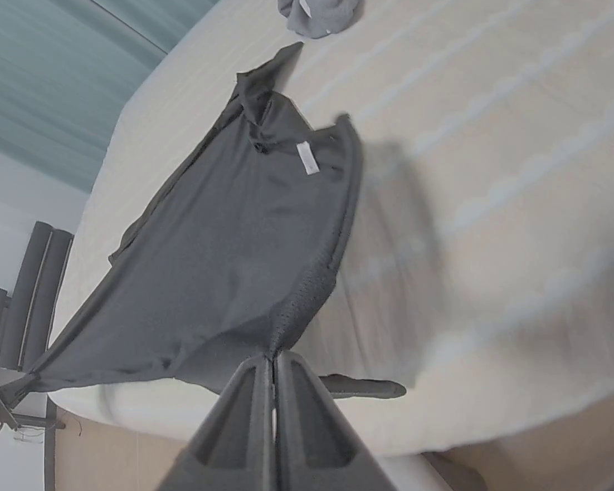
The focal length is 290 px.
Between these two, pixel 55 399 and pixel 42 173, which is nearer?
pixel 55 399

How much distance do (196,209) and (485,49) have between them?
0.40 m

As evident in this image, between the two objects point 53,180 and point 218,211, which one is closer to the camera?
point 218,211

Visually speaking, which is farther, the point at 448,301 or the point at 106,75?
the point at 106,75

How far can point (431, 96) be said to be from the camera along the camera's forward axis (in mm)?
238

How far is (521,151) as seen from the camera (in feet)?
0.60

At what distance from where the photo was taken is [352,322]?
22.5 cm

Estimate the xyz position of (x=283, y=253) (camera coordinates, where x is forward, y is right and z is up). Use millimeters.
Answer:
(268, -22, -7)

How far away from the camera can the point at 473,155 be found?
0.20 m

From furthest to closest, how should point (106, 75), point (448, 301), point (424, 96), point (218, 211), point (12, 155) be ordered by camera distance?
point (12, 155)
point (106, 75)
point (218, 211)
point (424, 96)
point (448, 301)

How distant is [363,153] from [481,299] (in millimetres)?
163

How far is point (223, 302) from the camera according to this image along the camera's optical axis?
293mm

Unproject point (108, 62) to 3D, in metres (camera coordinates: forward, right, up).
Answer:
(1.237, -1.159, 1.067)

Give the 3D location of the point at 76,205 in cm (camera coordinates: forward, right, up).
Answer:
(206.2, -204.7, 30.7)

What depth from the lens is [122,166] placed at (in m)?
0.79

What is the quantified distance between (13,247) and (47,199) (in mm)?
524

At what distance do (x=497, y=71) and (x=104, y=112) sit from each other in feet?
7.11

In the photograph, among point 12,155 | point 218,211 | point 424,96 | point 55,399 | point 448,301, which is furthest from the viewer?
point 12,155

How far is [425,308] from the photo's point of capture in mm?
198

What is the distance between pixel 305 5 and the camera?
35.9 cm

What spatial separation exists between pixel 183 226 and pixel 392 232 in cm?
30.6

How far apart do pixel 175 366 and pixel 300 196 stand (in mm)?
238

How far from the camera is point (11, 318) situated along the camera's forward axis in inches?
54.93
